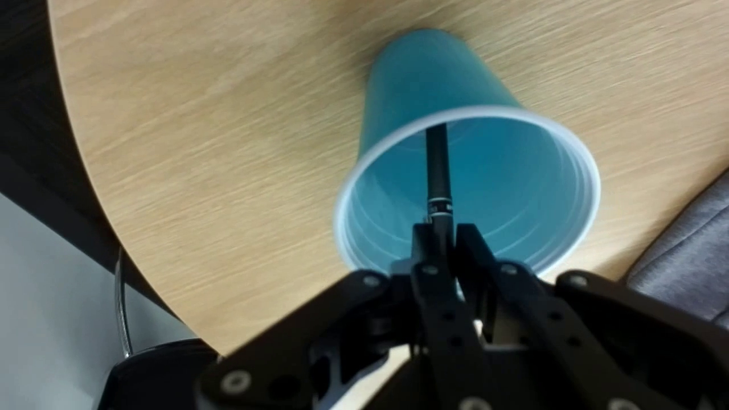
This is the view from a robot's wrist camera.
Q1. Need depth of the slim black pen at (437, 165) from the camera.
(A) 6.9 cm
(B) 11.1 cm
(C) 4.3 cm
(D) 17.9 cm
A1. D

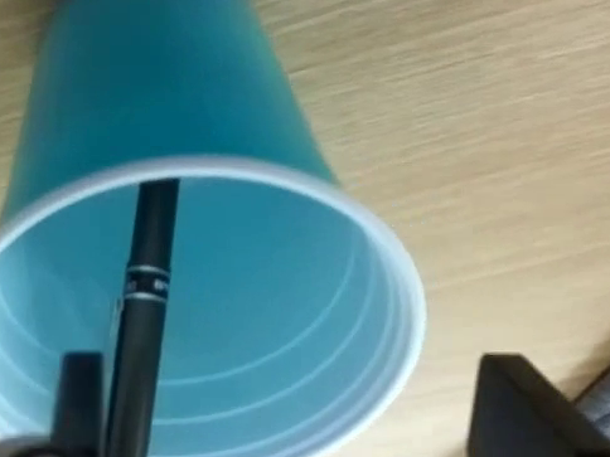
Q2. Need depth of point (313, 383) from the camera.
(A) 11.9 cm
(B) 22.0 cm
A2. B

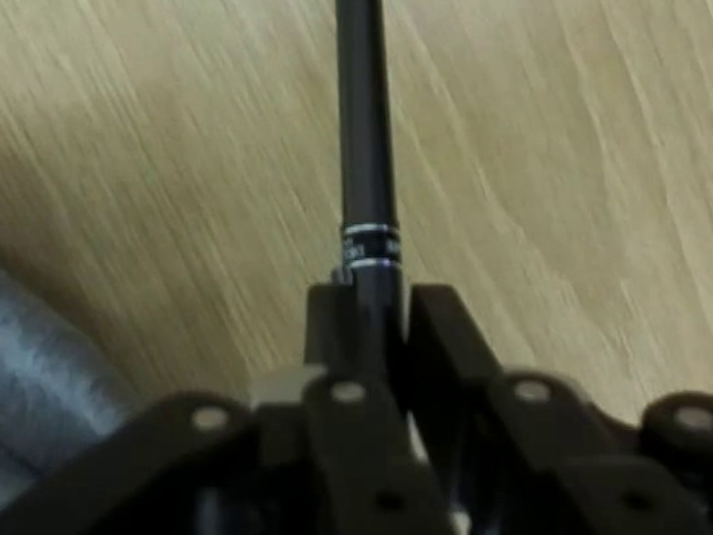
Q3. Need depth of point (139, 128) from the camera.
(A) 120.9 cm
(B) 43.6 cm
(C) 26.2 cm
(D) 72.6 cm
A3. C

